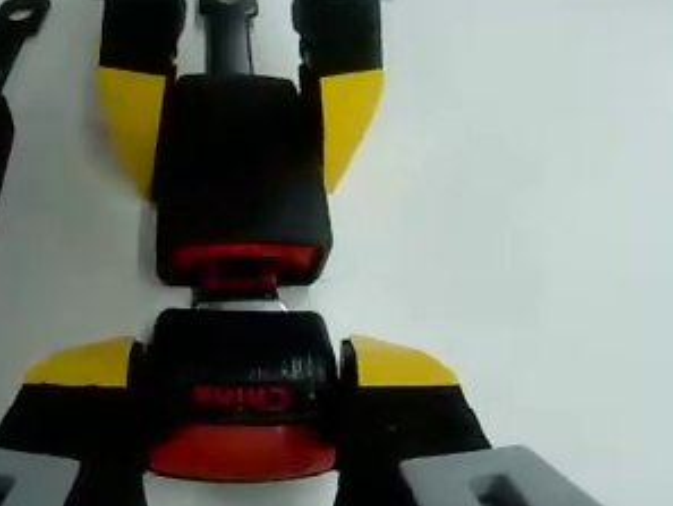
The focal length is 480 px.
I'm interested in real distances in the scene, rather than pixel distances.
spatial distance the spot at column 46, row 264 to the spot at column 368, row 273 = 0.11 meters
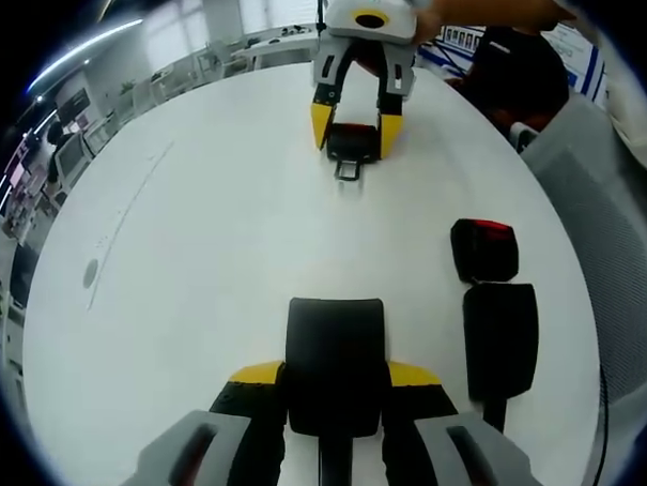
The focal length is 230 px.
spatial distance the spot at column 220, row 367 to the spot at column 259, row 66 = 2.22 meters
